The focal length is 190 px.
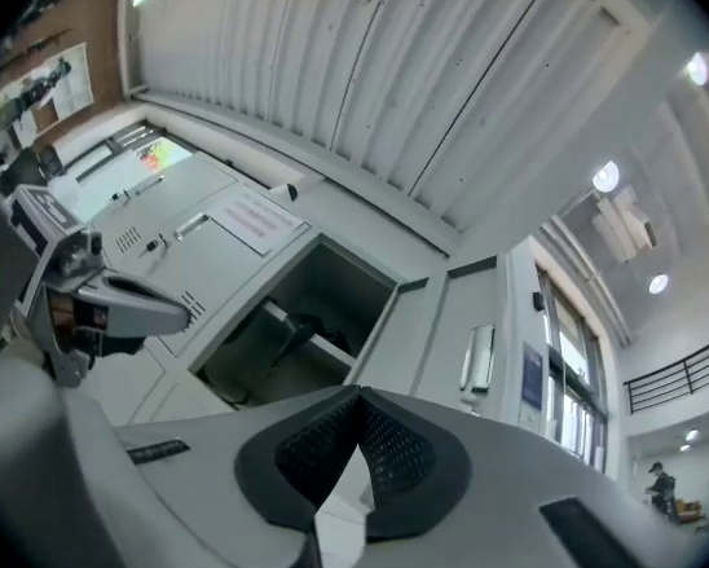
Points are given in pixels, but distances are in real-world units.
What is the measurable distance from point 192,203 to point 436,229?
133.0 cm

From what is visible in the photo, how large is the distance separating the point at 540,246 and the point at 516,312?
2311 mm

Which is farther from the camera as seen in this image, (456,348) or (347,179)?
(347,179)

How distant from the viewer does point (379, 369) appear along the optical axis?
1.055 ft

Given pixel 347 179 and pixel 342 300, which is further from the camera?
pixel 347 179

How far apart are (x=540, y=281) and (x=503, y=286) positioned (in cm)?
342.0

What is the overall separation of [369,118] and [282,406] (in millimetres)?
1555

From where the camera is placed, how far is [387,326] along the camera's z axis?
405 mm

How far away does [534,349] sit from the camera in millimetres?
1139

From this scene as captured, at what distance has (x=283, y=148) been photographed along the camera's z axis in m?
1.332

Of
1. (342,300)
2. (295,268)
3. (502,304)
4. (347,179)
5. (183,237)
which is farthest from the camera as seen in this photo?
(347,179)

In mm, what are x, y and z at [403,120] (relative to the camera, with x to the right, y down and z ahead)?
(300, -1040, 1014)

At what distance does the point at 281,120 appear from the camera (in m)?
1.357

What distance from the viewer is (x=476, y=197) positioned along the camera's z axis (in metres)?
1.115

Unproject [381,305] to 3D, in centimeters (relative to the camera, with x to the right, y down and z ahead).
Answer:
(7.9, 6.6, 57.9)

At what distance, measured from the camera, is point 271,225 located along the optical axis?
45.8cm

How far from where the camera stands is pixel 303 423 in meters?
0.062

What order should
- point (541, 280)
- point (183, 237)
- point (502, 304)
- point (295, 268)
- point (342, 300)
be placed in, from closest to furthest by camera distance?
point (502, 304), point (183, 237), point (295, 268), point (342, 300), point (541, 280)

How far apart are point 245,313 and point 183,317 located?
12.0 centimetres

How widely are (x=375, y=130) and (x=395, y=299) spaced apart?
129.3cm

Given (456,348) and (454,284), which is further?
(454,284)

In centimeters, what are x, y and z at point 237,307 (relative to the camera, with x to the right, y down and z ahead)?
(-22.4, 4.4, 34.2)

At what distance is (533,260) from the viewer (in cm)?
197.4
